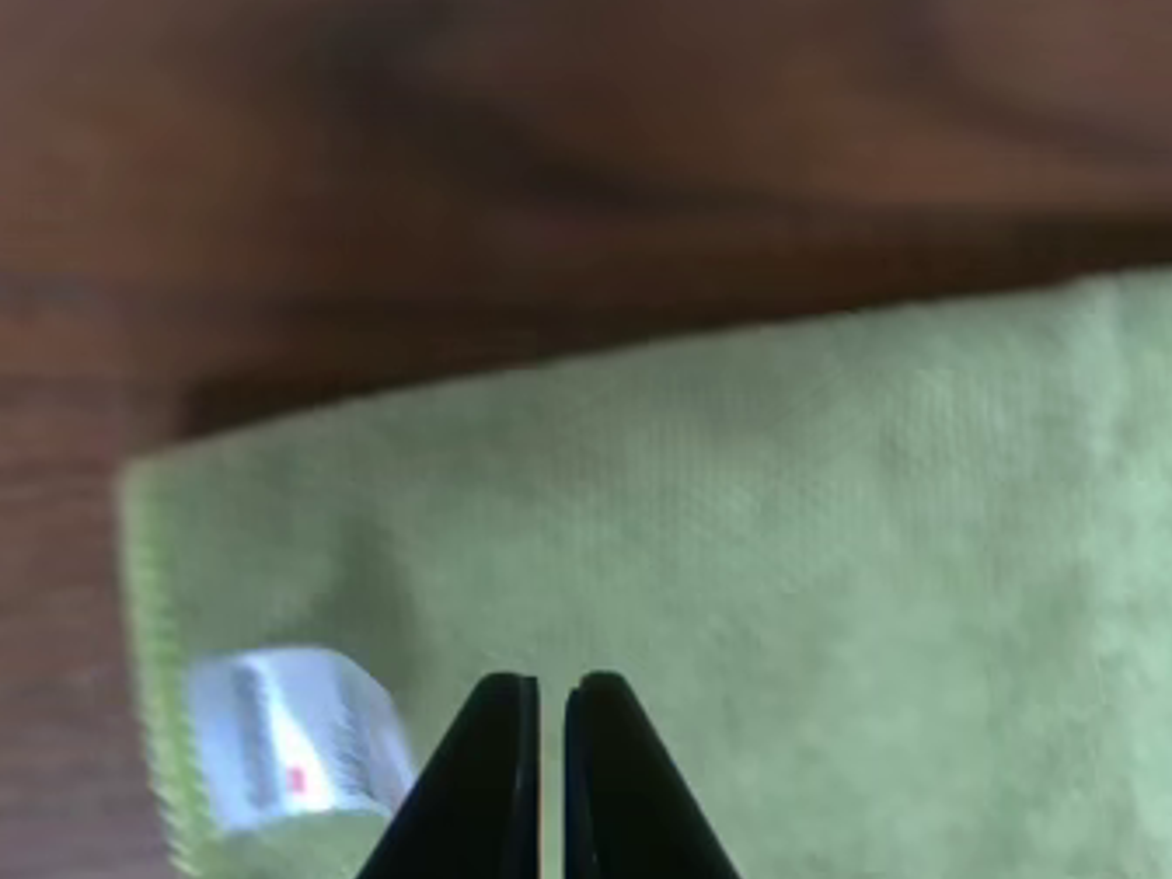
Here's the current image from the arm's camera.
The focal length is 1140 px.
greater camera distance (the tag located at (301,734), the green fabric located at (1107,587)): The green fabric
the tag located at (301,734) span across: 1.1 in
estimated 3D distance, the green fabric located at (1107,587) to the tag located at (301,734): 5.0 in
